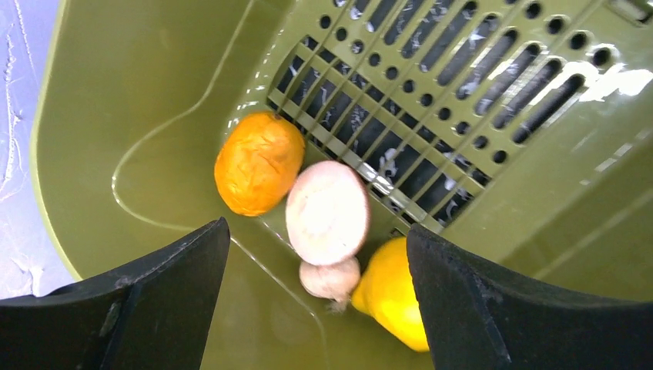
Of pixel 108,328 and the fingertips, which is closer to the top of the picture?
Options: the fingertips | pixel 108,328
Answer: the fingertips
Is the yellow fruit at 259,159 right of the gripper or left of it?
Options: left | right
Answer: left
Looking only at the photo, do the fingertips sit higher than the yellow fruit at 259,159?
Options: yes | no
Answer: no
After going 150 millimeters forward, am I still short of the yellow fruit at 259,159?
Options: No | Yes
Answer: No
